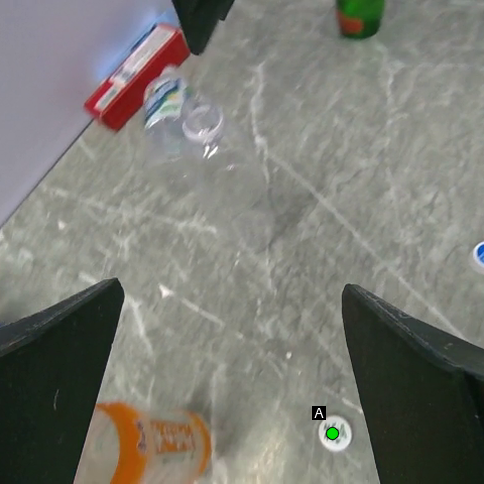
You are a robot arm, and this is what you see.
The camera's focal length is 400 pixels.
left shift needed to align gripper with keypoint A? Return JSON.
{"answer": false}
